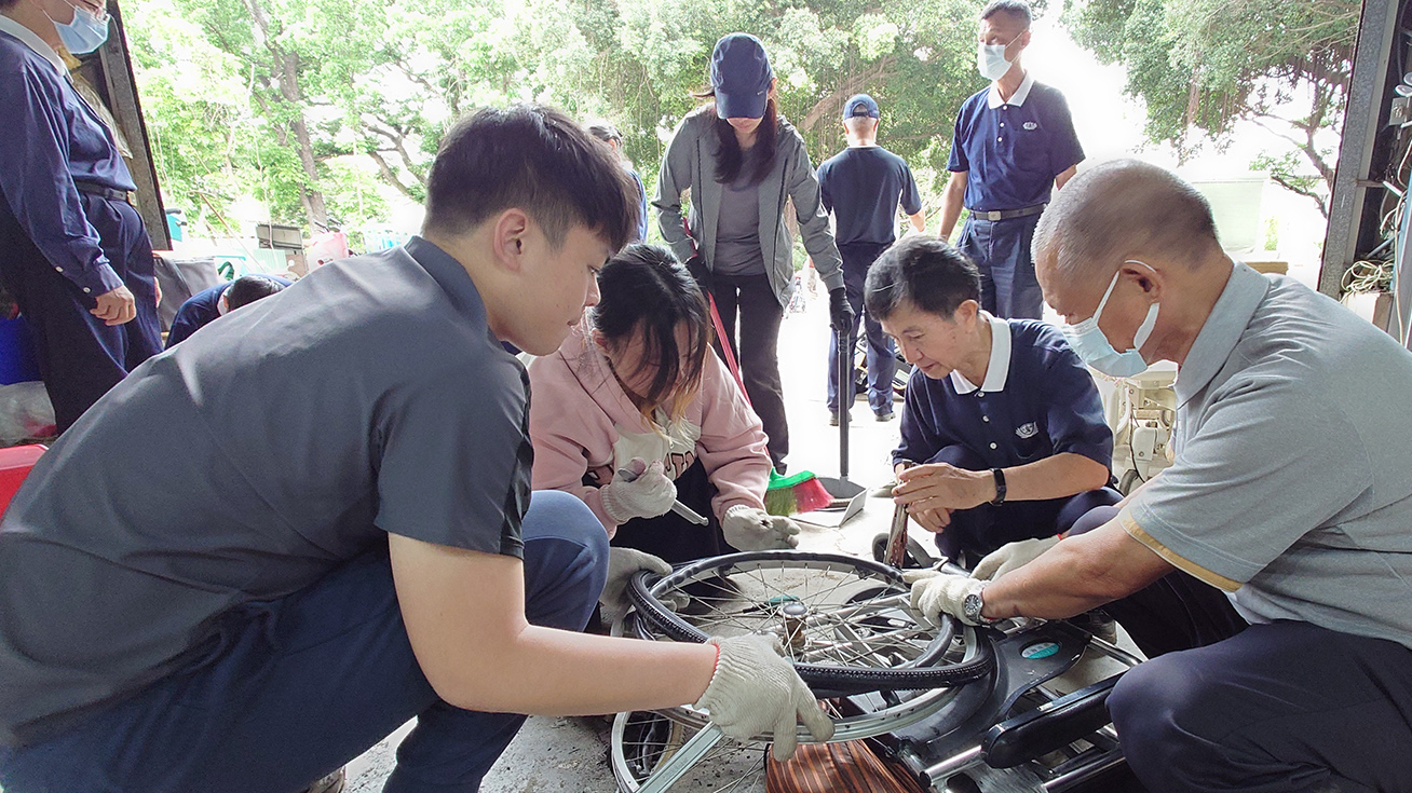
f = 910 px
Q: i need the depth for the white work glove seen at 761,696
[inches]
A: 36in
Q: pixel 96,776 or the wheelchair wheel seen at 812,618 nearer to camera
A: pixel 96,776
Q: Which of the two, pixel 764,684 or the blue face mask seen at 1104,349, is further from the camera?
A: the blue face mask seen at 1104,349
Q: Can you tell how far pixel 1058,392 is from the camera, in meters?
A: 1.55m
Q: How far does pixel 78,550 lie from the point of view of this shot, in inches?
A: 30in
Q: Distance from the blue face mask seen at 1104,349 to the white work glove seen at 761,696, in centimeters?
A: 60cm
